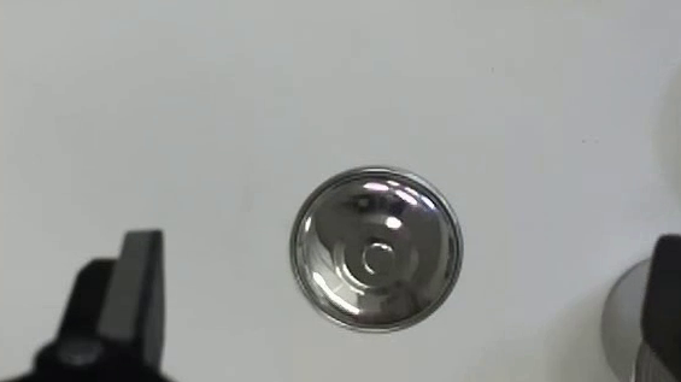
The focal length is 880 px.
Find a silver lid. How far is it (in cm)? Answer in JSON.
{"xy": [375, 260], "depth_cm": 49.4}
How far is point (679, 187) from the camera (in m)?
0.472
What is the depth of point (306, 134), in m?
0.490
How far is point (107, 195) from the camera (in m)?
0.509
